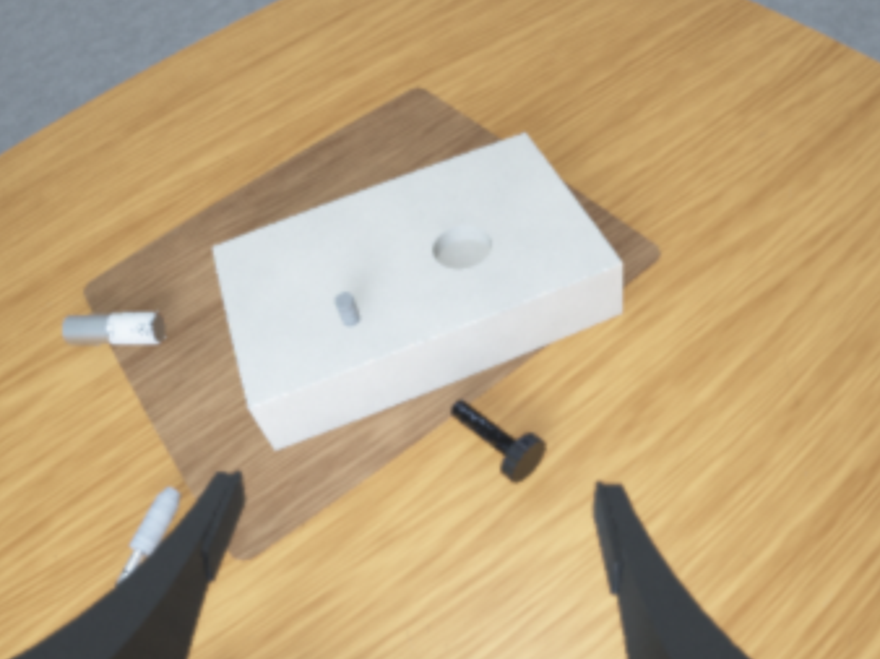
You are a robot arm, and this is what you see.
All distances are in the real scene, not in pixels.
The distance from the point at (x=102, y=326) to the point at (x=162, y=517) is 14 centimetres.
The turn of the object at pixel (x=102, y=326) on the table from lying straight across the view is 4 deg.
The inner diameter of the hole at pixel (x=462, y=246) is 3 centimetres.
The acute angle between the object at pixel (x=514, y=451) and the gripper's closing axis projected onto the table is 44 deg.
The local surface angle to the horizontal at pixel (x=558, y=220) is 0 deg.
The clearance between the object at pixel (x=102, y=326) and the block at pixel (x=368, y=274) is 4 centimetres.
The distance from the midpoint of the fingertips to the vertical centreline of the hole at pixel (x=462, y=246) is 23 centimetres.
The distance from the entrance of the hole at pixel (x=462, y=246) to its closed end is 1 centimetre.
